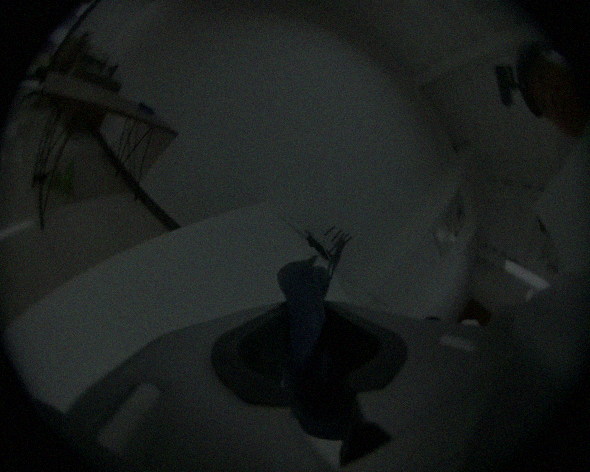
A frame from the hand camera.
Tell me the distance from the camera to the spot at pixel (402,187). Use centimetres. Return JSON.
{"result_cm": 102.1}
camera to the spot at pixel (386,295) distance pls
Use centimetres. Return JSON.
{"result_cm": 109.8}
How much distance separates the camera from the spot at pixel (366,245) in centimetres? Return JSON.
{"result_cm": 115.8}
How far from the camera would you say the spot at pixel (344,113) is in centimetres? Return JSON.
{"result_cm": 80.5}
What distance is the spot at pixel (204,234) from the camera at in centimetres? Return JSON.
{"result_cm": 24.6}
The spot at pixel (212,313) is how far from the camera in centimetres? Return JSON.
{"result_cm": 14.0}
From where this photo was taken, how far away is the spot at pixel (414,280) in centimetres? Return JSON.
{"result_cm": 108.5}
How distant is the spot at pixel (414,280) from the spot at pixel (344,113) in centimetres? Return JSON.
{"result_cm": 157.9}
